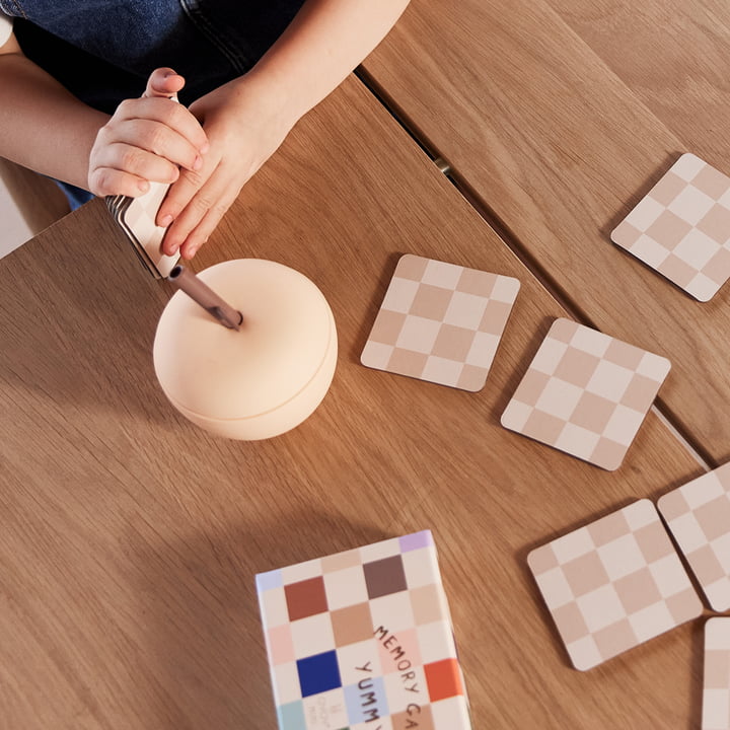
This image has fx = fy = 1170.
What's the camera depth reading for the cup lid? roughly 555 mm
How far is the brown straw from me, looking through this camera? roughly 530 mm
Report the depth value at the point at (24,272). roughly 661 mm
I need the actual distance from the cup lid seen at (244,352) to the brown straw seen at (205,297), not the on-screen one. roughly 38 mm
